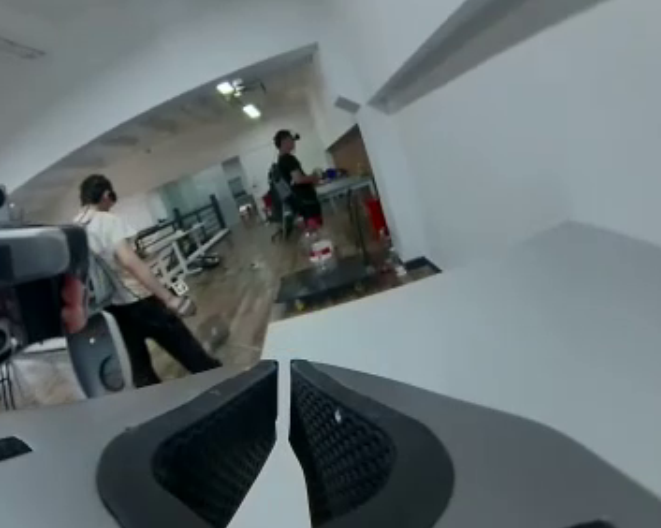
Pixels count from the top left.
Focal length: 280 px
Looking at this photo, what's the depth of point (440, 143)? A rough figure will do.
Point (440, 143) appears at a camera distance of 4 feet.
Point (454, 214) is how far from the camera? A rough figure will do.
The scene depth at point (454, 214) is 5 feet.
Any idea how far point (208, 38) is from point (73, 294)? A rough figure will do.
The direct distance between point (208, 38) and point (73, 294) works out to 8 feet.
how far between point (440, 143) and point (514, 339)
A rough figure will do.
A string stretched from point (440, 143) to point (514, 339) would measure 4 feet.
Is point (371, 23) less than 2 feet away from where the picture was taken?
no
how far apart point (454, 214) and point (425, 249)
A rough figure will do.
The 3D distance between point (454, 214) and point (425, 249) comes to 2 feet.
